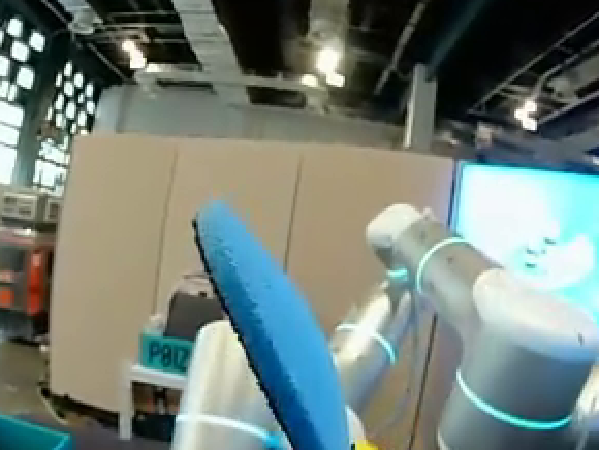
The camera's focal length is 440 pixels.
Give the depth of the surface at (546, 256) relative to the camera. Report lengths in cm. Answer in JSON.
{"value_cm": 165.6}
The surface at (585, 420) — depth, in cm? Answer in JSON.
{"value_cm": 32.0}
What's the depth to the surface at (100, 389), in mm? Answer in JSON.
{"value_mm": 2529}
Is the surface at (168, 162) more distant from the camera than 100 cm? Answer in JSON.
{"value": true}
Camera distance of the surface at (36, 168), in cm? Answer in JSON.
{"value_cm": 677.5}
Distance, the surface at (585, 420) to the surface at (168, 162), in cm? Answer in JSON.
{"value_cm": 251.0}
